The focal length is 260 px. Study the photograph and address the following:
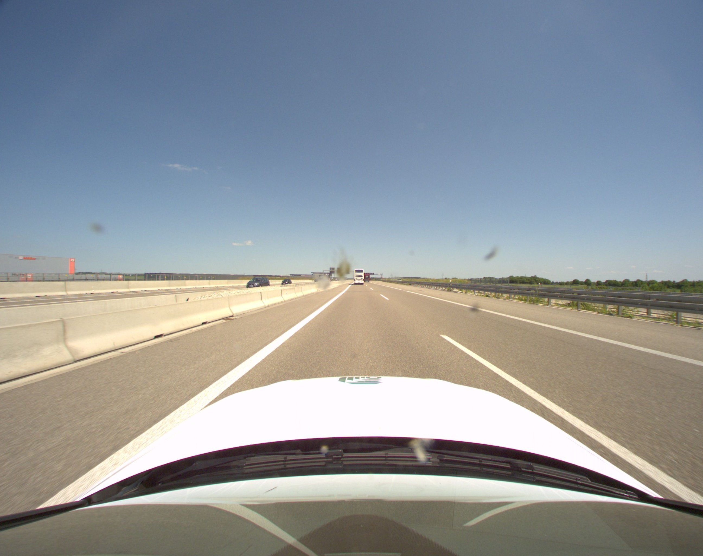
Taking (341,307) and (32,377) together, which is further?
(341,307)

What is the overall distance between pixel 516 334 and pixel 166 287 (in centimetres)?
4010

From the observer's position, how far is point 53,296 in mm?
21811

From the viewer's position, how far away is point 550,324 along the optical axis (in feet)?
28.0

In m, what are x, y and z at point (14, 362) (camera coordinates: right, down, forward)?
(-5.38, 1.33, 4.13)

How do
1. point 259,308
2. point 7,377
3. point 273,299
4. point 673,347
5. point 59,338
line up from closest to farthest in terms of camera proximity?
1. point 7,377
2. point 59,338
3. point 673,347
4. point 259,308
5. point 273,299

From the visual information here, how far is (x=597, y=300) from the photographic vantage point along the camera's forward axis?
1161 centimetres

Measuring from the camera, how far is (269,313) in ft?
39.3

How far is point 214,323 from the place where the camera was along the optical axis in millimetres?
9367

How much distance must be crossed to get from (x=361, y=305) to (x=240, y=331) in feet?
26.2

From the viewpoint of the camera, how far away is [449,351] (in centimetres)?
549

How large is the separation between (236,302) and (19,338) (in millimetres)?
7303

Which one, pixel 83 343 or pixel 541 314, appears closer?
pixel 83 343

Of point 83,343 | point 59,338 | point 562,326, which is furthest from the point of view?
point 562,326

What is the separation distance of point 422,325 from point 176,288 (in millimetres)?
38877

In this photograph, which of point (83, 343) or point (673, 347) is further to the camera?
point (673, 347)

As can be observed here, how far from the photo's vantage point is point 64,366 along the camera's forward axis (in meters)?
4.71

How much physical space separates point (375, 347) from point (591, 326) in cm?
713

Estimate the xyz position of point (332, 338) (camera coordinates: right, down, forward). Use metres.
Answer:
(-0.62, 1.58, 6.76)

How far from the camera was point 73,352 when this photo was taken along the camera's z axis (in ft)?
16.3

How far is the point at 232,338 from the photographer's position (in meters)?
6.85

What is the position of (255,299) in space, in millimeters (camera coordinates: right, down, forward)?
(-5231, 1197, 13653)

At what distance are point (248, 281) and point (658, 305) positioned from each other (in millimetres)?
60874
